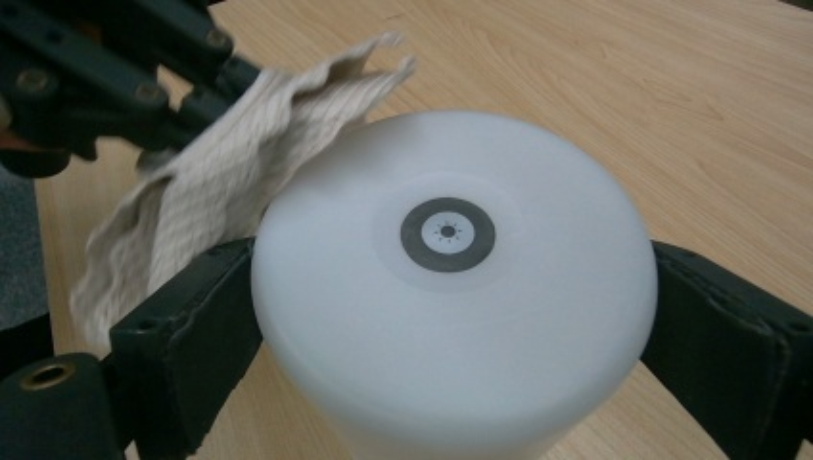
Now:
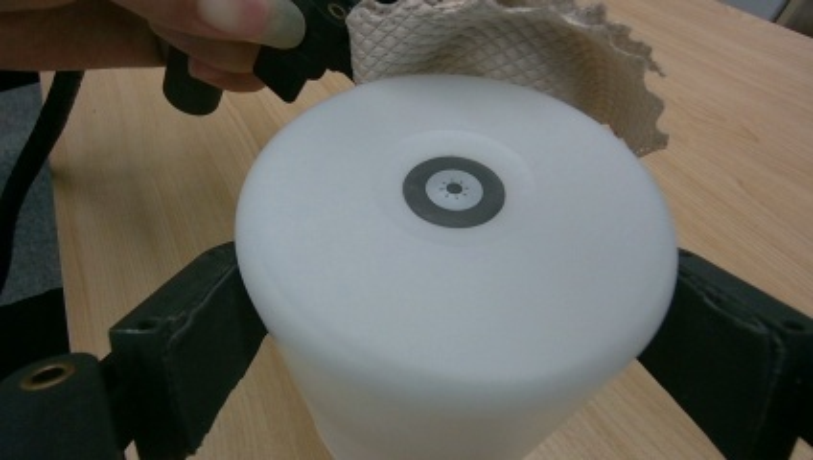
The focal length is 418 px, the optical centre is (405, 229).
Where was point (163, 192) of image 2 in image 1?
hidden
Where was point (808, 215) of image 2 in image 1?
[766, 193]
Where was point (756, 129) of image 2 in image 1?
[721, 107]
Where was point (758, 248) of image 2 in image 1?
[713, 230]
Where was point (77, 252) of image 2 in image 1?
[61, 278]
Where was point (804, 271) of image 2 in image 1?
[757, 251]
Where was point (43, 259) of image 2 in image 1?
hidden
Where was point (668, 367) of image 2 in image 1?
on the gripper
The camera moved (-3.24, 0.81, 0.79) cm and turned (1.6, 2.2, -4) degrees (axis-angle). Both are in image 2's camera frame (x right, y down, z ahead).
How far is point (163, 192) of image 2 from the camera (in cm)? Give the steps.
Same point in image 1: hidden, so can't triangulate
Depth ≈ 24.4 cm
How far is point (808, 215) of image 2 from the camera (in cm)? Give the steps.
Same point in image 1: (766, 193)
Lens distortion: small
Without the rotation = (766, 193) rotated by (-1.6, -2.2, 4) degrees = (740, 230)
Shift in x = 740 − 808 = -68 px
Pixels from centre = 740 − 405 = 335 px
Depth = (focal length × move right − pixels from centre × move ahead) / shift = (418 × (-3.24) − 335 × 0.79) / (-68) = (-1354.32 − 264.65) / (-68) = -1618.97 / (-68) = 23.8 cm
